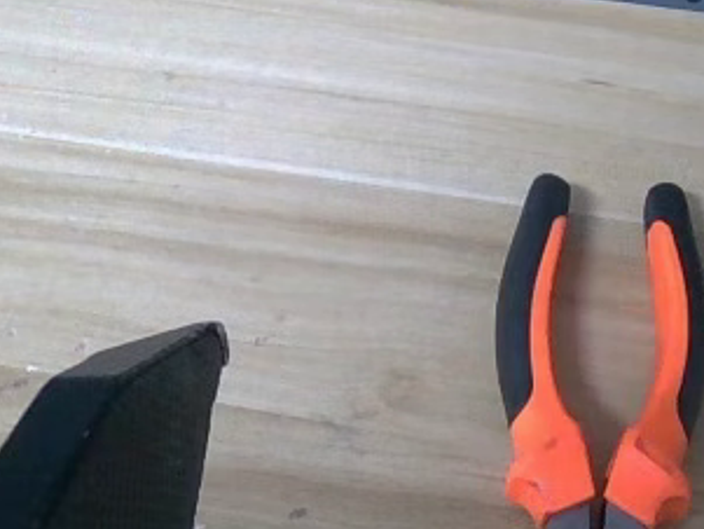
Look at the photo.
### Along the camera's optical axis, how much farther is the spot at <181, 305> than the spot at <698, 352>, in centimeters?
4.0 centimetres

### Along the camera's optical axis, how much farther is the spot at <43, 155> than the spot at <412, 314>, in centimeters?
4.4 centimetres

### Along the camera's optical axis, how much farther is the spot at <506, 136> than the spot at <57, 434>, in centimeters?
19.7 centimetres

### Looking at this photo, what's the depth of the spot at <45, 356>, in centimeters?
24.0 centimetres

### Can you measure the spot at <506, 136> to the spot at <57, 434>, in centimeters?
21.5 centimetres

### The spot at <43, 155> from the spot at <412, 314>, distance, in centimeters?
12.4 centimetres

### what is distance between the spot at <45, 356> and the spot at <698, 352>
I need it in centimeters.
16.1 centimetres

